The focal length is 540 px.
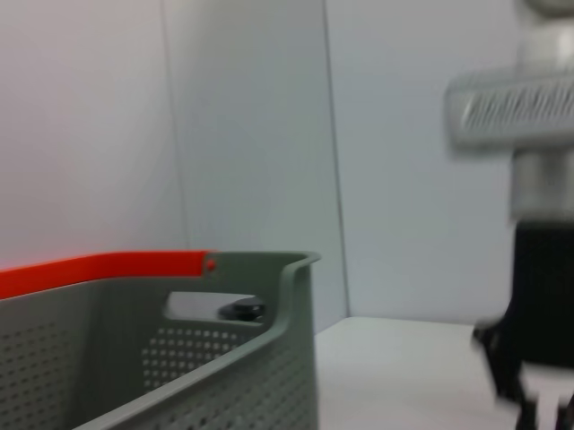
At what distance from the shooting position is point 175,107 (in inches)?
24.61

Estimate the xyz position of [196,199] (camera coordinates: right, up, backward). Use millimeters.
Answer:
(-100, 24, -650)

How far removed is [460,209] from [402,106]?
7.31 inches

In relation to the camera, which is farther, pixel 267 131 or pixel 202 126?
pixel 267 131

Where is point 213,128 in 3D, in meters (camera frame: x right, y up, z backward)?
(-0.083, 0.113, -0.678)

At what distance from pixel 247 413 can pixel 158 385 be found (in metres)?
0.223

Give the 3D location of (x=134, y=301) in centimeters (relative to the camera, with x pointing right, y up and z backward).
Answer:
(-13.9, -7.8, -51.9)

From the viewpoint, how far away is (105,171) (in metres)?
0.544

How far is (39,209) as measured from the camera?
486 millimetres

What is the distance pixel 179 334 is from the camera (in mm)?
503

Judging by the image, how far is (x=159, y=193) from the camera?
60.2cm

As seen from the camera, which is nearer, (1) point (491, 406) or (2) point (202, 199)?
(1) point (491, 406)

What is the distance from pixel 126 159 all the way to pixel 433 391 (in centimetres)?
42.1

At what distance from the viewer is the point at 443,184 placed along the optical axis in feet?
2.802

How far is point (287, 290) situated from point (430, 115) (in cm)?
58.5

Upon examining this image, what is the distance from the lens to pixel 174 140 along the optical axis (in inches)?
24.53

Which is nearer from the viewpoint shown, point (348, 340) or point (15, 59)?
point (15, 59)

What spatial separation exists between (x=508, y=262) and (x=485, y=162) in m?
0.155

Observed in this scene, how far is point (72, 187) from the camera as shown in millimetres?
514

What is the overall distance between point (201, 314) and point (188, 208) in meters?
0.134

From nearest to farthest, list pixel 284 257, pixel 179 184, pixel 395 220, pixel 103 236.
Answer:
pixel 284 257
pixel 103 236
pixel 179 184
pixel 395 220

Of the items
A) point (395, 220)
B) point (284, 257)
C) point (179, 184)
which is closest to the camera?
point (284, 257)

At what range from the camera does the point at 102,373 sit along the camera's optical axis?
1.690 feet
